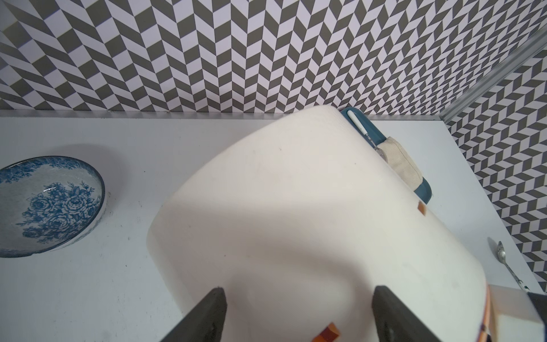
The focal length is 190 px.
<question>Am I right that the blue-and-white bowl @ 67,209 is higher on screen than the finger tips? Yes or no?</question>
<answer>Yes</answer>
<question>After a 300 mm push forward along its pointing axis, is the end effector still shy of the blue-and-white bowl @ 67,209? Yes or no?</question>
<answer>No</answer>
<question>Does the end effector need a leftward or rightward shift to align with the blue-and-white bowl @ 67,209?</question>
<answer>Left</answer>
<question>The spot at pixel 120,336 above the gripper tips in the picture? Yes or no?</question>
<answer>No</answer>
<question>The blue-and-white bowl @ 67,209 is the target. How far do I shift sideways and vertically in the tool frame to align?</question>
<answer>312 mm to the left, then 65 mm down</answer>
